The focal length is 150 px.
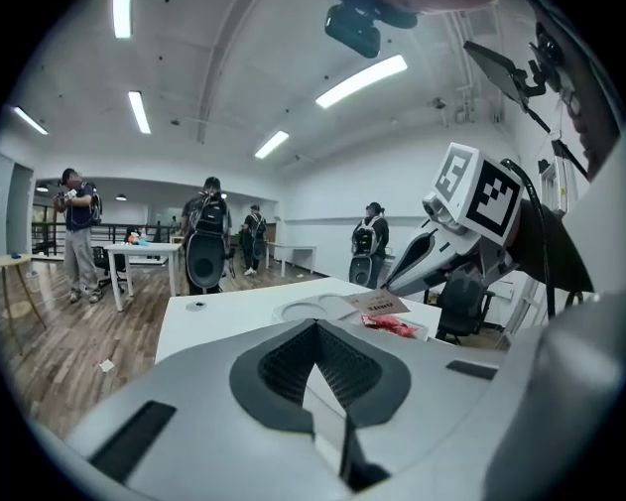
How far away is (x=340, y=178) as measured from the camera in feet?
9.995

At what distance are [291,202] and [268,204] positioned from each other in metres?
1.062

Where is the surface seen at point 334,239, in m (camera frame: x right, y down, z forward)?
(0.493, -0.247, 3.341)

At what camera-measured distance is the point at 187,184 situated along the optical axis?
112.48 inches

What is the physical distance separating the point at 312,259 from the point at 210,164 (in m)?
3.672

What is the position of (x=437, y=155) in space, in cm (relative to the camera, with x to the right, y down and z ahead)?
(191.6, -146.1, 165.6)

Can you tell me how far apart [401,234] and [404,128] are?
192.7cm

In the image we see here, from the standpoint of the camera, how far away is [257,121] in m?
2.433

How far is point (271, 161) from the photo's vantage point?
394.3 centimetres

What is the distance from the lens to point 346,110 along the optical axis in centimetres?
198.5

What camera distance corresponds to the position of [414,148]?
6.219 ft

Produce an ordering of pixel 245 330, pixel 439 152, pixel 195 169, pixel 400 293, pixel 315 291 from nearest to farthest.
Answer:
pixel 400 293
pixel 245 330
pixel 315 291
pixel 439 152
pixel 195 169

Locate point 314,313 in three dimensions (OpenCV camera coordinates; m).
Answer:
(0.004, 0.124, 0.280)

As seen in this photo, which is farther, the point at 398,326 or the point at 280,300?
the point at 280,300

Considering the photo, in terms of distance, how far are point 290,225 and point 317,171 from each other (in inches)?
72.78

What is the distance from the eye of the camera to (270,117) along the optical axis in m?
2.333

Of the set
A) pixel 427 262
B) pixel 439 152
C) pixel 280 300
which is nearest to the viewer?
pixel 427 262

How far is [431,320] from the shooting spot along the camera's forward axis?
15.10 inches

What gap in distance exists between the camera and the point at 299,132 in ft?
8.913

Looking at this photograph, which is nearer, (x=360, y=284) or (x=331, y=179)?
(x=360, y=284)

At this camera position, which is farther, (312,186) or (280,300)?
(312,186)

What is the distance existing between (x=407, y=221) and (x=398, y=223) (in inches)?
6.17

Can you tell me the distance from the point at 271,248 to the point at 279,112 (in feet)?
13.593
